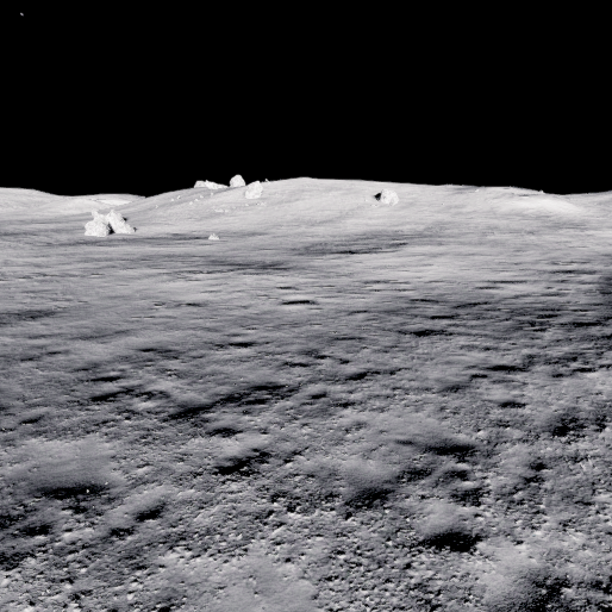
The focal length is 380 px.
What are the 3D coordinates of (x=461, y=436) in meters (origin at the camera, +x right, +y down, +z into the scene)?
(2.76, 2.33, 6.75)

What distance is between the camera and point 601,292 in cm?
1790

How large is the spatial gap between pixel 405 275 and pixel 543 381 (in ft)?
46.1

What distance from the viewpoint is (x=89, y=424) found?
24.0 ft

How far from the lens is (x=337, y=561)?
4.34 metres

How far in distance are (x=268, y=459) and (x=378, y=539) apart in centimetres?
221

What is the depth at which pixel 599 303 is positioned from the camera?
1596cm

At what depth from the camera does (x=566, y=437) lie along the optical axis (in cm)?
667

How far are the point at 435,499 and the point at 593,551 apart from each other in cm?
180

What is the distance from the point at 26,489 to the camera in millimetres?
5563

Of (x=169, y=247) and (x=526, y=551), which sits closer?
(x=526, y=551)

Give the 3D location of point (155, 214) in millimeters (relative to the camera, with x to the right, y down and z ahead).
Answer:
(-26418, -15883, 67016)

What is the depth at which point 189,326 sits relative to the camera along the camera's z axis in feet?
44.3

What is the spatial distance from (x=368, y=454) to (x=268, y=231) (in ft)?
148

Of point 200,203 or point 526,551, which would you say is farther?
point 200,203

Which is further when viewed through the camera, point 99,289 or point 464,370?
point 99,289

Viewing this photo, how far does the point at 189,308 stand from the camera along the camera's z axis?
15.9m

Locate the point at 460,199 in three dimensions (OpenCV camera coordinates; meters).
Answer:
(26.15, -18.05, 65.34)

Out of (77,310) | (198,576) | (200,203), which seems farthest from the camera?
(200,203)

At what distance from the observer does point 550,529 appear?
475 cm

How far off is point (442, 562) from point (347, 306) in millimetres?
12036

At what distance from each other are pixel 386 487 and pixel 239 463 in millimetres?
2319

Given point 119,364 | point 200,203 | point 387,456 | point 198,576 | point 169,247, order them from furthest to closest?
1. point 200,203
2. point 169,247
3. point 119,364
4. point 387,456
5. point 198,576
